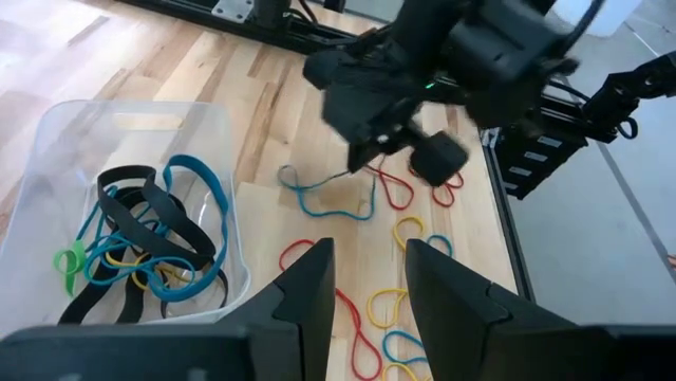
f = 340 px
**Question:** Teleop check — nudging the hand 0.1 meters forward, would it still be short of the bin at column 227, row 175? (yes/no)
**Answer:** yes

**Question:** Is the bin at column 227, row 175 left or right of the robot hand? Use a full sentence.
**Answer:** The lateral correction needed for the bin at column 227, row 175 is to the left.

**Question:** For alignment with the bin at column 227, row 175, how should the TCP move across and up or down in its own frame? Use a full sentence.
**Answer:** To center the bin at column 227, row 175 on the tool axis, the gripper moves 0.133 meters left and 0.051 meters down.

